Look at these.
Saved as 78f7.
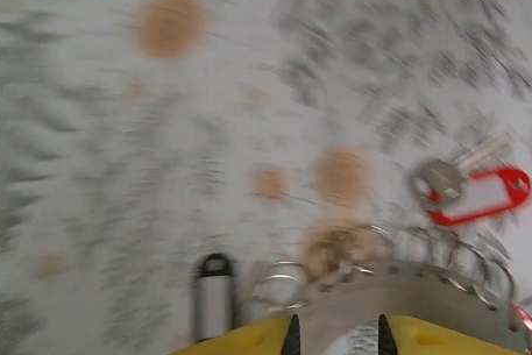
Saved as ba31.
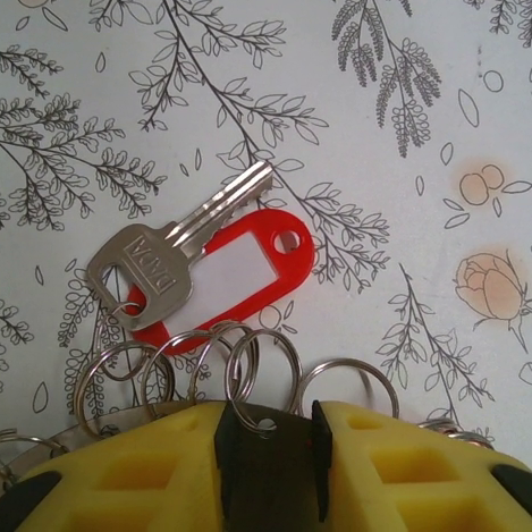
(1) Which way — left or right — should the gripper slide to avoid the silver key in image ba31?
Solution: right
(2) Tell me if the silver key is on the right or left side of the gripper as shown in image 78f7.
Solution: right
